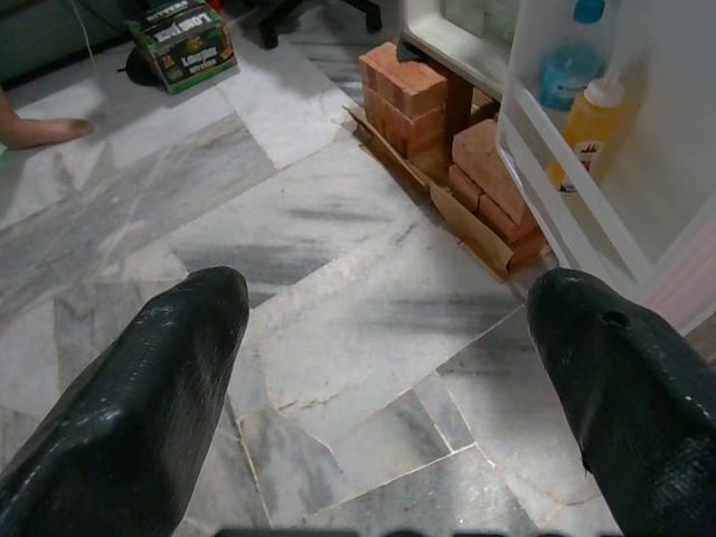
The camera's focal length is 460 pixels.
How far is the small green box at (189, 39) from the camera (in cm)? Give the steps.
True size ≈ 23.6 cm
Opposite edges: (146, 60), (224, 23)
Size in pixels = √((224 − 146)² + (60 − 23)²) = 86 px
Distance from the camera = focal length × true size / size in pixels = 460 × 23.6 / 86 = 126.2 cm
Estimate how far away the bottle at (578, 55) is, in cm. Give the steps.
True size ≈ 5.2 cm
Opposite edges: (561, 46), (602, 68)
Size in pixels = √((602 − 561)² + (68 − 46)²) = 47 px
Distance from the camera = focal length × true size / size in pixels = 460 × 5.2 / 47 = 50.9 cm
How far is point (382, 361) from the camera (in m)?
0.810
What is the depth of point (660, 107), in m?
0.427
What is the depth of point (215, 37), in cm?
125.8
